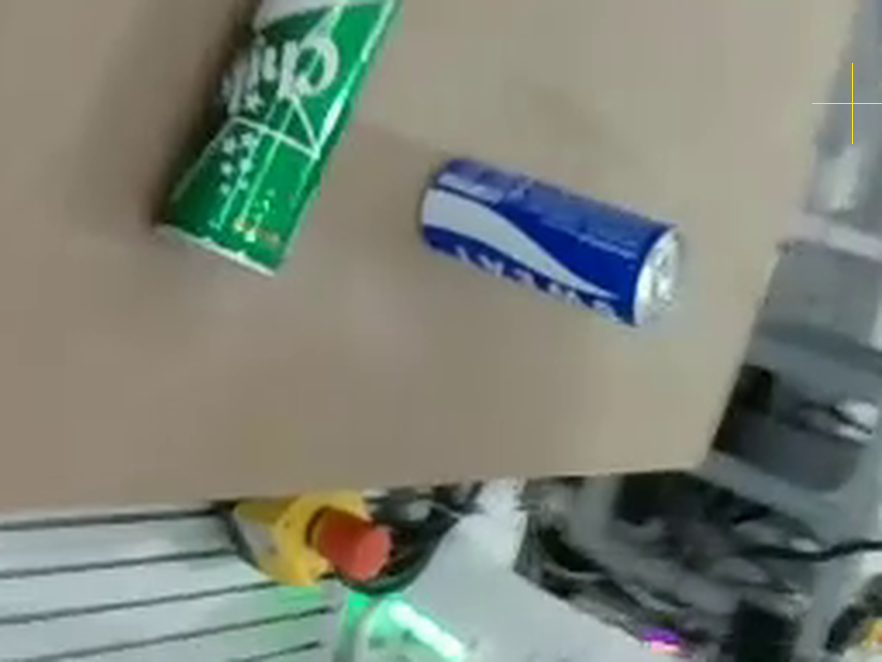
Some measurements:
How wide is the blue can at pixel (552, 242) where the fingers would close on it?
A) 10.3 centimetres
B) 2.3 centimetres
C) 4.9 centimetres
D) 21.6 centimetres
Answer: C
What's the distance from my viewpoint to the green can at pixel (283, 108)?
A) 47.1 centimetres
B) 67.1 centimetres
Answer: A
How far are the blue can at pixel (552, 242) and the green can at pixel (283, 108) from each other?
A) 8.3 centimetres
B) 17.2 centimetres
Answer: B
